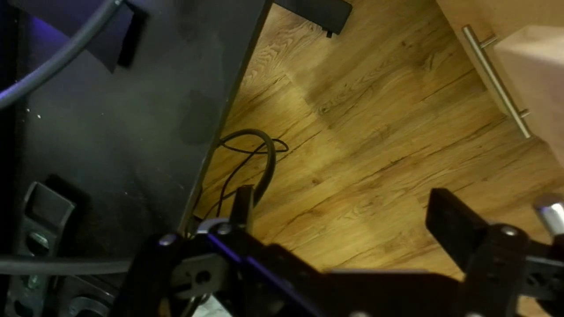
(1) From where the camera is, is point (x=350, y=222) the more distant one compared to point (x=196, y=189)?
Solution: yes
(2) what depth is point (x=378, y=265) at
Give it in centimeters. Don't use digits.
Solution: one hundred four centimetres
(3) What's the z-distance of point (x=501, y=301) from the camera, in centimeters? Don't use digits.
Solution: eight centimetres
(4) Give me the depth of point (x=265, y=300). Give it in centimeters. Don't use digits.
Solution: ten centimetres
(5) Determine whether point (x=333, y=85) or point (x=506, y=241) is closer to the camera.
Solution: point (x=506, y=241)
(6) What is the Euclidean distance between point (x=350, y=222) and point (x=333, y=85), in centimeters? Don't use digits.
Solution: forty-three centimetres
